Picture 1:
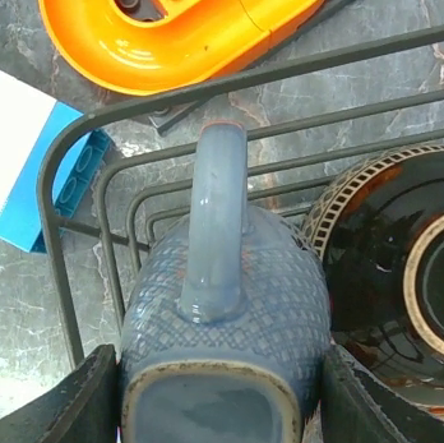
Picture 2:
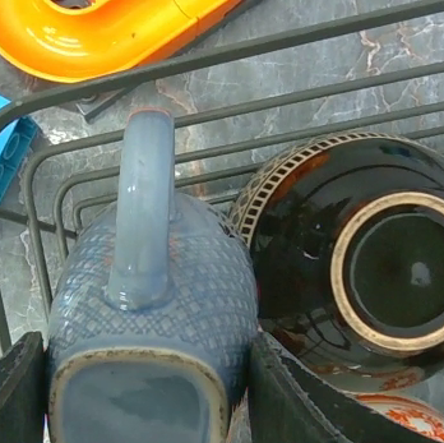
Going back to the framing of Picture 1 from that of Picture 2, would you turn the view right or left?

Left.

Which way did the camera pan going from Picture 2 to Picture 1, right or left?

Left.

